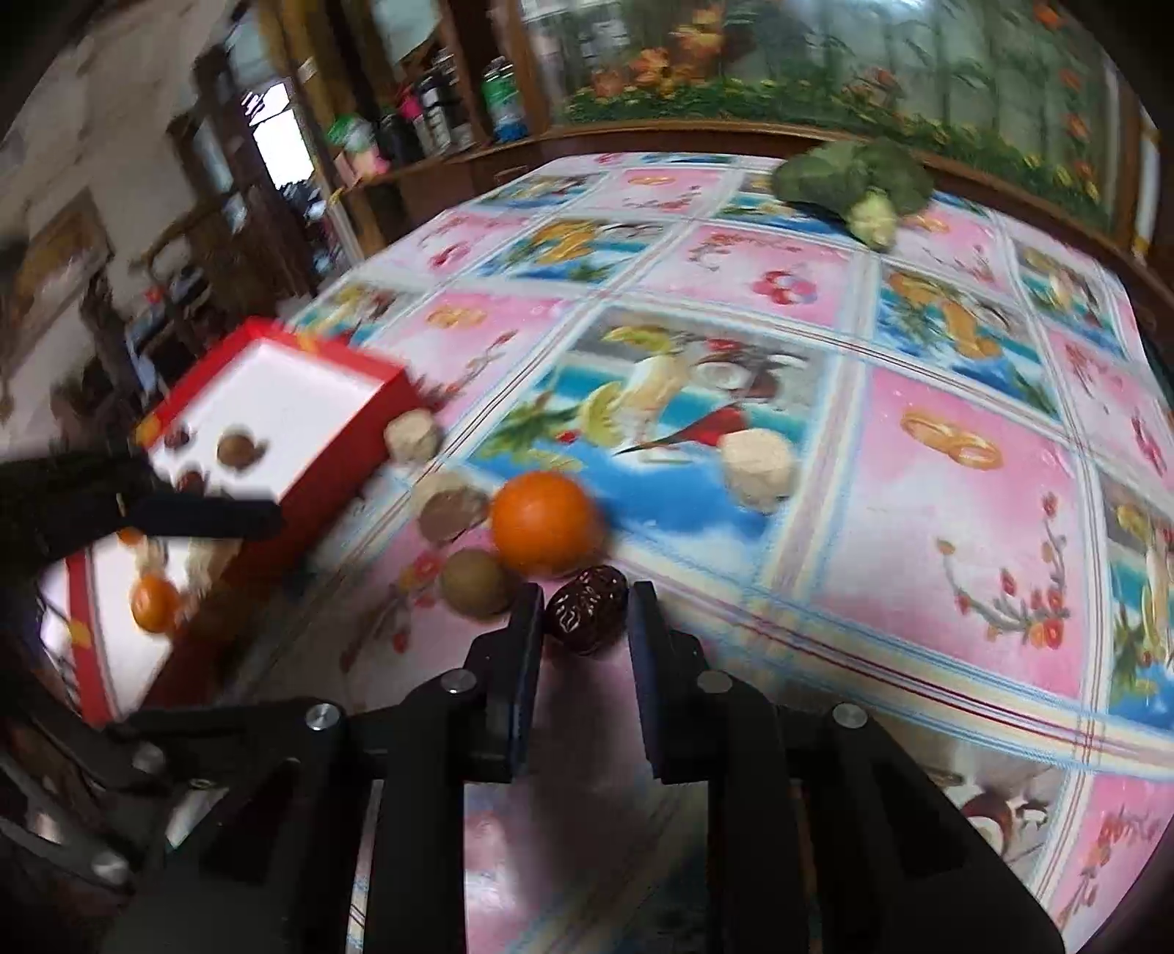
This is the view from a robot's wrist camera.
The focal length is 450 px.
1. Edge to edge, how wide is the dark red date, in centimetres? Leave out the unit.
2.7
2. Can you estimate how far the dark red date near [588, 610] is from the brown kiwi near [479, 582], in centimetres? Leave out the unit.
3.4
